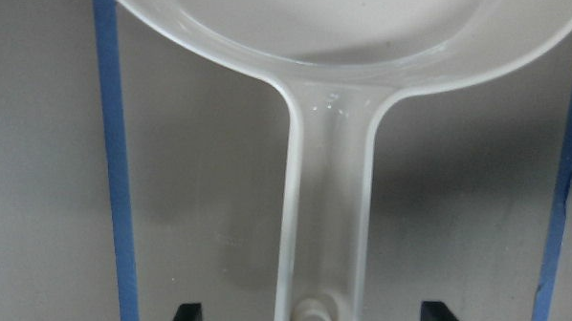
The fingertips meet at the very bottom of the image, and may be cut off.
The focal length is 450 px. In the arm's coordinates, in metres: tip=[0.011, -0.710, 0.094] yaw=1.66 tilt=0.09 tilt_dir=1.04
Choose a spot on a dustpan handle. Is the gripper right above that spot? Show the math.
Dustpan handle: pixel (324, 267)
Spot straight below the gripper: (299, 269)
Error right in the picture ≈ 0.011 m
Error up in the picture ≈ -0.001 m
Picture right, in the arm's axes = (cos(yaw), sin(yaw)) = (cos(1.66), sin(1.66)) = (-0.089, 0.996)
Picture up, in the arm's axes = (-sin(yaw), cos(yaw)) = (-0.996, -0.089)
Move = error right × picture right + error up × picture up = 0.011 × (-0.089, 0.996) + (-0.001) × (-0.996, -0.089) = (0.000, 0.011) m
Goal = tip + move = (0.011, -0.710) + (0.000, 0.011) = (0.011, -0.699) m
Distance to move = √(0.000² + 0.011²) = 0.011 m
Lined up (within 0.02 m)? 0.011 < 0.02, so yes
